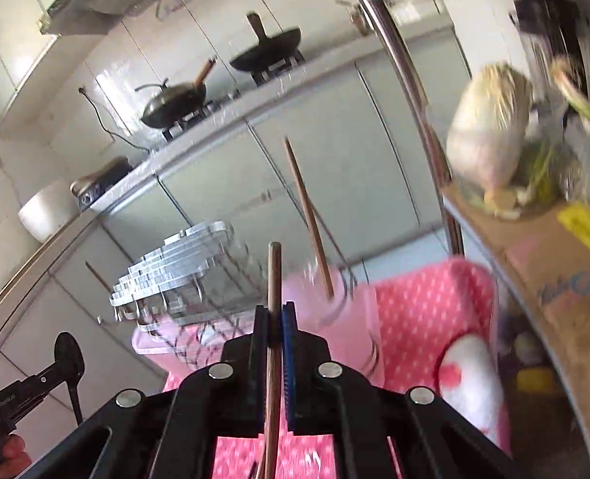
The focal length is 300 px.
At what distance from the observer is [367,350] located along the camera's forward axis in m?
0.272

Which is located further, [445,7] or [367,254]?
[367,254]

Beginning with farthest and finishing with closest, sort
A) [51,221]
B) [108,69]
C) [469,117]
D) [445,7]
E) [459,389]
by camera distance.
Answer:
1. [108,69]
2. [51,221]
3. [445,7]
4. [469,117]
5. [459,389]

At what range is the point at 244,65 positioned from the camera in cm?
99.7

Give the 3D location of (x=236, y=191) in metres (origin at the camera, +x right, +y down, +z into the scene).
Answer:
(-0.207, -0.170, 1.035)

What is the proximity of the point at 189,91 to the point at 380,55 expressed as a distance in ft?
2.406

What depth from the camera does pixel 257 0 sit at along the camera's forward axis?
1.080 metres

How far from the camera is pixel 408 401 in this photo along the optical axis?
0.218 feet

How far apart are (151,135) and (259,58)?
0.827m

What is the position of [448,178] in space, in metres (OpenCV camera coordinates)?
(0.289, -0.112, 0.497)

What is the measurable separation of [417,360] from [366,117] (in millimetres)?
792

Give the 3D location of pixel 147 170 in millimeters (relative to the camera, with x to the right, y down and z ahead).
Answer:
(-536, -254, 972)

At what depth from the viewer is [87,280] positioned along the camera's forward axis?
3.059 ft

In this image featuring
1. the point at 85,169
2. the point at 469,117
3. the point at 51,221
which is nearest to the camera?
the point at 469,117

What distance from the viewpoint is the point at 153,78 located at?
1272mm

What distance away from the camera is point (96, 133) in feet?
4.622

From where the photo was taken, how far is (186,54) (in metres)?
1.217

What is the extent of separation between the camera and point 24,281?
659 mm

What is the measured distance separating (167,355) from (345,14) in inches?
59.47

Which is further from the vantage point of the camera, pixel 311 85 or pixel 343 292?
pixel 311 85

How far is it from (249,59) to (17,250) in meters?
1.436

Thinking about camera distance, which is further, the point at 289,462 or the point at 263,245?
the point at 263,245

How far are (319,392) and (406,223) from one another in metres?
1.125
